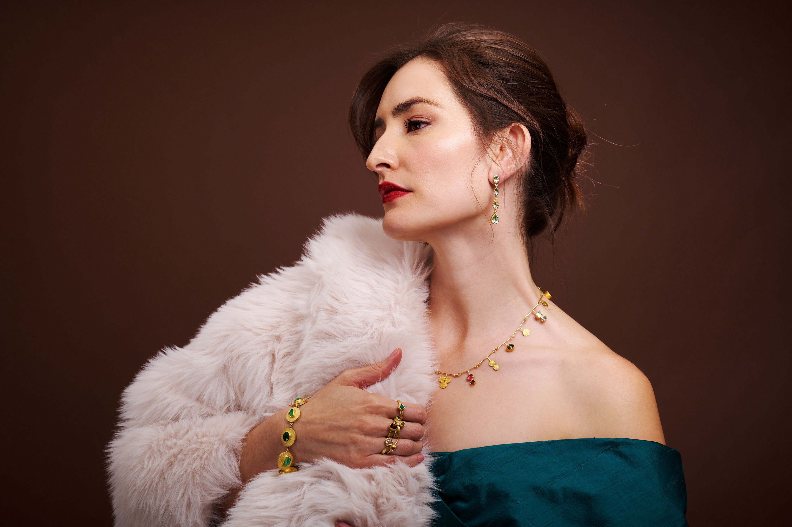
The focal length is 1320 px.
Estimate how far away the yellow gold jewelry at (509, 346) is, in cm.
139.5
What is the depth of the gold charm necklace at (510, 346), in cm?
139.5
